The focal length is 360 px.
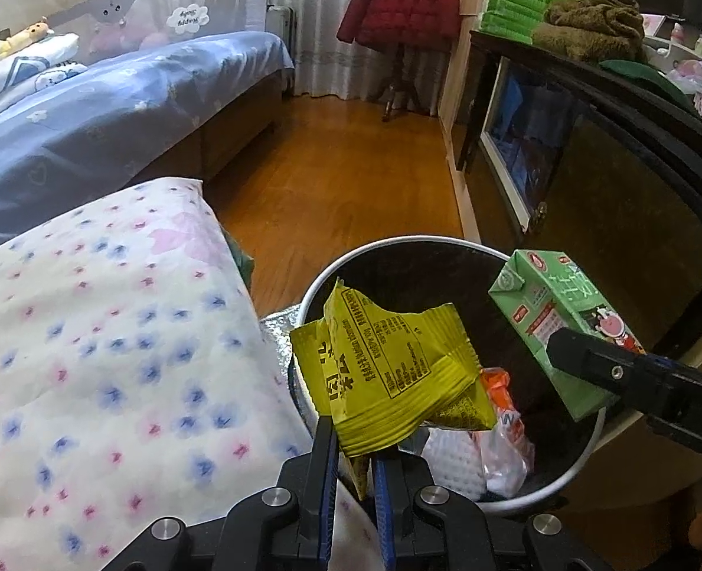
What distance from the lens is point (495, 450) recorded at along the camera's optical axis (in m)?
0.206

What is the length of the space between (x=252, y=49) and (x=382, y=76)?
1072 mm

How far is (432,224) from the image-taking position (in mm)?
1200

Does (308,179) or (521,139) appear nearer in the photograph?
(521,139)

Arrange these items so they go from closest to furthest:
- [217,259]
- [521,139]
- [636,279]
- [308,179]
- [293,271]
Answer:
[217,259]
[636,279]
[521,139]
[293,271]
[308,179]

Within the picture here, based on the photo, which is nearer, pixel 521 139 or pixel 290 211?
pixel 521 139

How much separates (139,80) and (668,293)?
0.972 m

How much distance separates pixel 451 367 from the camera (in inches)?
4.23

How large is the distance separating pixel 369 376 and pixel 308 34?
7.588 feet

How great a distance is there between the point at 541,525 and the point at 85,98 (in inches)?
32.58

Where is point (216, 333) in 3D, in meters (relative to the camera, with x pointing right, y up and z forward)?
(-0.065, -0.022, 0.174)

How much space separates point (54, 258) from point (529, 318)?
1.013 feet

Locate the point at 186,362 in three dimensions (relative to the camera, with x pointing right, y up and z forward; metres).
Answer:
(-0.076, -0.034, 0.160)

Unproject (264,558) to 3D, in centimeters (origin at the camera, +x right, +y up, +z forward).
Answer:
(-1.6, -4.9, 5.4)

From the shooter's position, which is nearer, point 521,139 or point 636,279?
point 636,279

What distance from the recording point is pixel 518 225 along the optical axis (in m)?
0.692

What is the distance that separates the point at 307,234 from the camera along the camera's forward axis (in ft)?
3.569

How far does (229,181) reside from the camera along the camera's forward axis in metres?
1.298

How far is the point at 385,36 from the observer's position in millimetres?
1587

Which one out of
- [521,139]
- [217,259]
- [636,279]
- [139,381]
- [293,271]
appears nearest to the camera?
[139,381]

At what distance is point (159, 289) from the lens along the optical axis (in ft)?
0.627

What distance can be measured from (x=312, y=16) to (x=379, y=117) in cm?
75.1

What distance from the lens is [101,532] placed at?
0.100m
